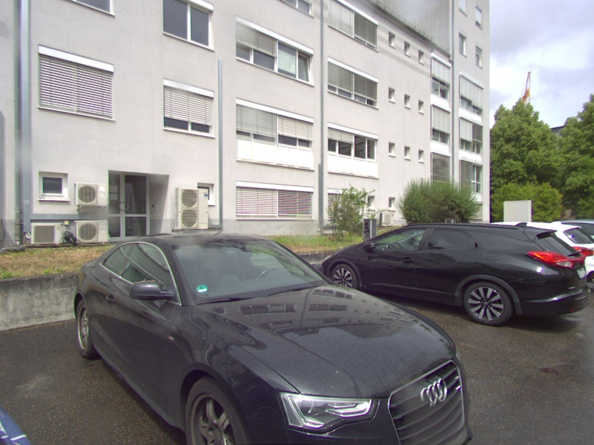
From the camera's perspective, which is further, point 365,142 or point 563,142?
point 563,142

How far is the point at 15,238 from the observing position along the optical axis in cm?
910

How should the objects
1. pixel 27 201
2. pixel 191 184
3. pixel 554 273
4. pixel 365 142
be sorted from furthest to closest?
pixel 365 142, pixel 191 184, pixel 27 201, pixel 554 273

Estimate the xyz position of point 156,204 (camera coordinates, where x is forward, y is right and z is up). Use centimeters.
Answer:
(1277, -491, 60)

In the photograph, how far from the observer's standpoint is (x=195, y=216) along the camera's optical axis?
12.0 meters

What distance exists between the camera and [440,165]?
1004 inches

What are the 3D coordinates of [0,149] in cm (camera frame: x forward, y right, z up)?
(884, -731, 175)

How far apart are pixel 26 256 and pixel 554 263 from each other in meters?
9.32

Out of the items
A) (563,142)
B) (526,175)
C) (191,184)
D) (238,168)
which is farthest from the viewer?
(563,142)

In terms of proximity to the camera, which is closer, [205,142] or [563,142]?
[205,142]

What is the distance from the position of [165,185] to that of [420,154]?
1743 cm

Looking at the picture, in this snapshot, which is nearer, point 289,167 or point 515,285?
point 515,285

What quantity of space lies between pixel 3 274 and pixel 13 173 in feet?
17.6

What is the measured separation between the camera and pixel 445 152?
25758 mm

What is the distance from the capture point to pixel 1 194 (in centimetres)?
887

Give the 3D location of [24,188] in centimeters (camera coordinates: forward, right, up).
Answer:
(919, -698, 83)

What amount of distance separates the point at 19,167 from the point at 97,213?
7.15 ft

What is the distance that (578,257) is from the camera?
198 inches

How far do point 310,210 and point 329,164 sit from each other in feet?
8.32

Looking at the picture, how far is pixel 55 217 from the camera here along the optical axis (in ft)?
31.8

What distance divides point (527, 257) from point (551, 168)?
4144cm

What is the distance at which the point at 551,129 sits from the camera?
38.3m

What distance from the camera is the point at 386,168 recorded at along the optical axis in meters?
20.9
